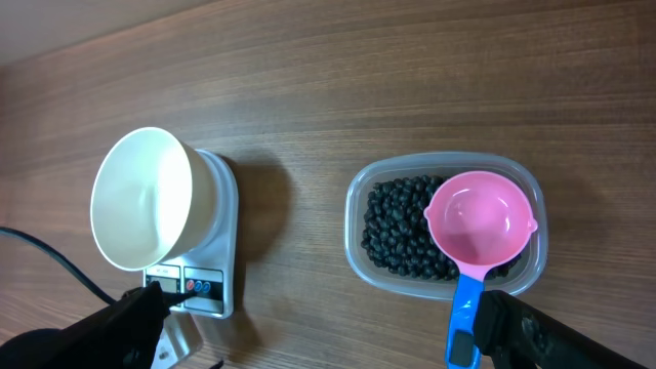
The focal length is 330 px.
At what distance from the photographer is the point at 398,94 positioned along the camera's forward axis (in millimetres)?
386

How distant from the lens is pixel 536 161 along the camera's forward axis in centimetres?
32.0

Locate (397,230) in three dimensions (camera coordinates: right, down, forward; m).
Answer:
(0.066, 0.042, 0.303)

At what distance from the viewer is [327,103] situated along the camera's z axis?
0.420m

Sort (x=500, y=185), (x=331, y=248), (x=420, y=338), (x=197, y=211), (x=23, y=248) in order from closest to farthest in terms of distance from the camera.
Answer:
1. (x=500, y=185)
2. (x=420, y=338)
3. (x=197, y=211)
4. (x=331, y=248)
5. (x=23, y=248)

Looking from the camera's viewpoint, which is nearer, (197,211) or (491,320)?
(491,320)

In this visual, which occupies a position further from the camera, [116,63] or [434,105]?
[116,63]

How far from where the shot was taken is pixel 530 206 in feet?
0.804

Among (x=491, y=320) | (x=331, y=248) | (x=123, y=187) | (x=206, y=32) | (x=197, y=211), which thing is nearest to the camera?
(x=491, y=320)

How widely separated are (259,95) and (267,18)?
118 millimetres

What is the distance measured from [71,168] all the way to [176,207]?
32.8 cm

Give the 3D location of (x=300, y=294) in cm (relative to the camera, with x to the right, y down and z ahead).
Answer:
(-2.9, 13.2, 39.5)

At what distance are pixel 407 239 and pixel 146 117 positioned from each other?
478 millimetres

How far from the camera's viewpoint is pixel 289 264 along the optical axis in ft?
1.333

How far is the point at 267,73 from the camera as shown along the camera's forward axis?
0.466 m

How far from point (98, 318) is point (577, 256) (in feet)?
1.174

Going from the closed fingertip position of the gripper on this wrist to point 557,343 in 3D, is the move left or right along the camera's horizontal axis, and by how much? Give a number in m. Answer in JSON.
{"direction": "right", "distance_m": 0.047}

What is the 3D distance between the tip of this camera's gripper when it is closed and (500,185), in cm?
21.4

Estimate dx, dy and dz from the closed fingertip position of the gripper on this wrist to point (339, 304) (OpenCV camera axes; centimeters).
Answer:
(1.7, 10.2, 28.0)

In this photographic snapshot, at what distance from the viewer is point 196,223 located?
0.366 m

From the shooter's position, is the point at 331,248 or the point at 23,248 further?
the point at 23,248

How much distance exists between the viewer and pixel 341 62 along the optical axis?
1.383 ft

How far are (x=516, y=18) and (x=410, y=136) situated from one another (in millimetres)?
164

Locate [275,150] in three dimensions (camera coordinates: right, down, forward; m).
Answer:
(-0.066, -0.044, 0.440)

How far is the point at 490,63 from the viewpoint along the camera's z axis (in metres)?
0.351

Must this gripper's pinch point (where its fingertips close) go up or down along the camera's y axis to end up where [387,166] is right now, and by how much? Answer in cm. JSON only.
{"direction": "up", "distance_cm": 5.1}

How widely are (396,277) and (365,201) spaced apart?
75 mm
